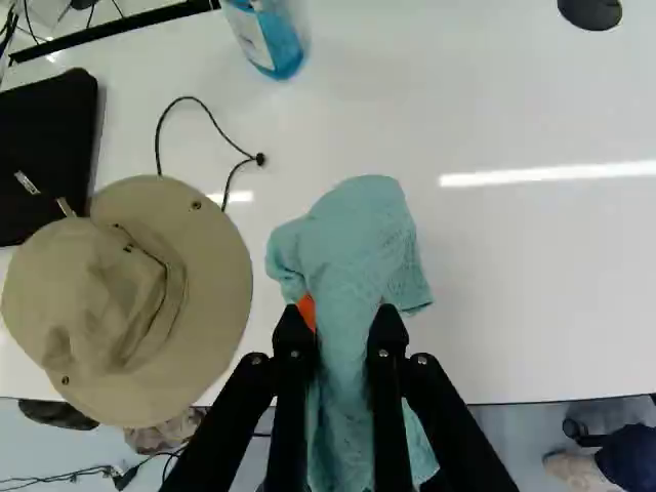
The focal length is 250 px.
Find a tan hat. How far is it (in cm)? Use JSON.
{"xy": [134, 297], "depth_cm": 25.7}
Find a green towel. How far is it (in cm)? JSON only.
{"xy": [360, 241], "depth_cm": 12.9}
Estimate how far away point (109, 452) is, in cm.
108.6
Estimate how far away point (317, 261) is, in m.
0.126
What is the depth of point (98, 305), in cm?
23.2
